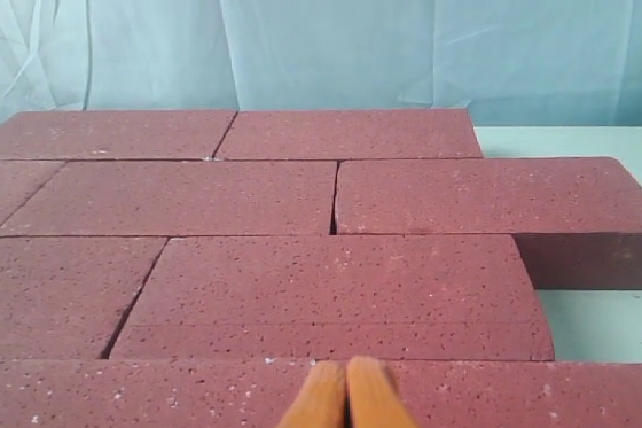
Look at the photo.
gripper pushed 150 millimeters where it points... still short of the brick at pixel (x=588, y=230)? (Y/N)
Y
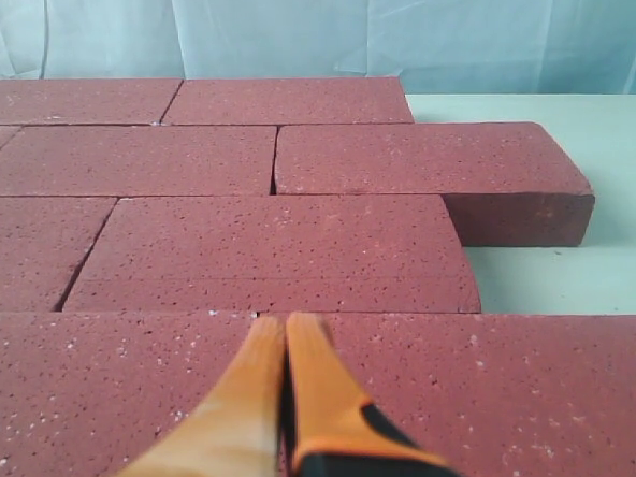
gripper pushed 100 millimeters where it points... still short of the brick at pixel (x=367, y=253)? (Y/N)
Y
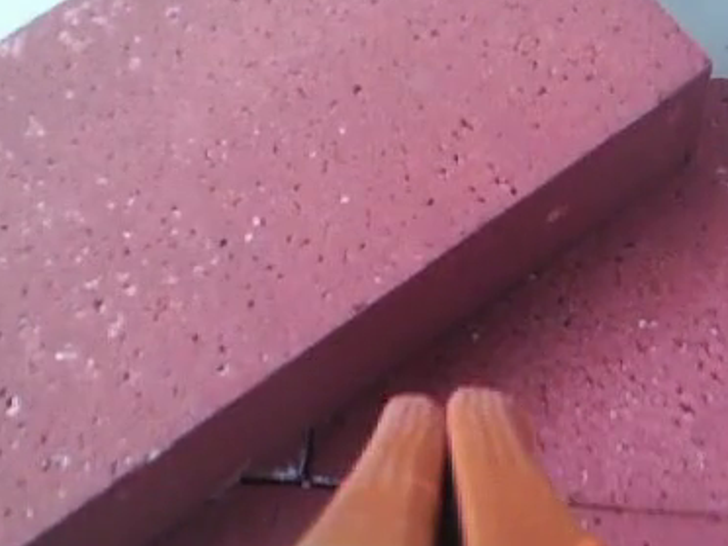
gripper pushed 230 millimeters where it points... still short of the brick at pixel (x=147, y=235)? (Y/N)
N
